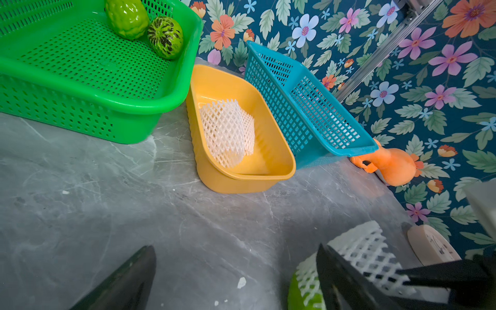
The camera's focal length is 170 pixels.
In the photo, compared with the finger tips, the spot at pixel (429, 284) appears lower.
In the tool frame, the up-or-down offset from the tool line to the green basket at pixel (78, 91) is 2.7 inches up.
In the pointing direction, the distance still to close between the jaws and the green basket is 3.5 inches.
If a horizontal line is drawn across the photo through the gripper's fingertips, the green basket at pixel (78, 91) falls above it.
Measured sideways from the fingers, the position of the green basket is 5.3 inches to the left.
